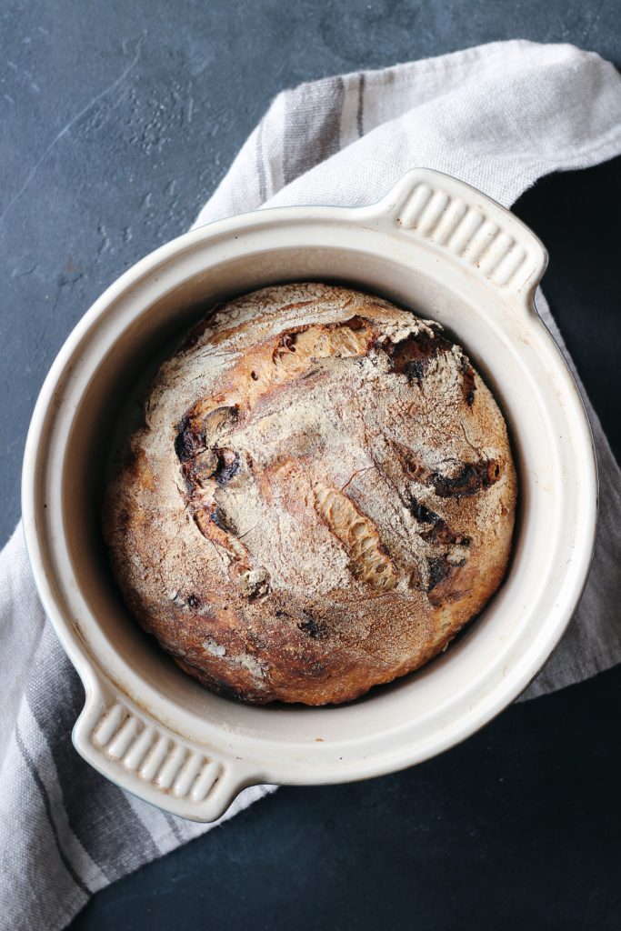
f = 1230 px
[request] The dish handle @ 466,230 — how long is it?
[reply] 0.078 m
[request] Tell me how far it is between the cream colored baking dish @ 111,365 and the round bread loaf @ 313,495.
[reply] 0.118 m
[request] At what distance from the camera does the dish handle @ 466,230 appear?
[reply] 0.558 m
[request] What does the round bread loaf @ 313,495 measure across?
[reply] 0.203 m
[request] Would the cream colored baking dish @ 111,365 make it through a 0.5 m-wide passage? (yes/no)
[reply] yes
